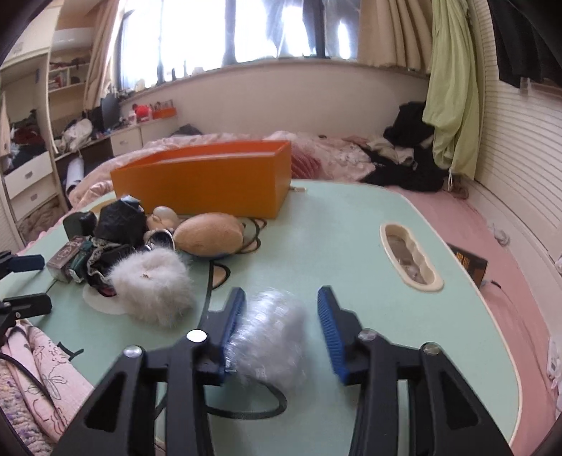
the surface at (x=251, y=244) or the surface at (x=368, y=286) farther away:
the surface at (x=251, y=244)
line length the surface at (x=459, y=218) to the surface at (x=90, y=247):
82.1 cm
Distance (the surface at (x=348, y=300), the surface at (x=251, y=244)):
9.3 cm
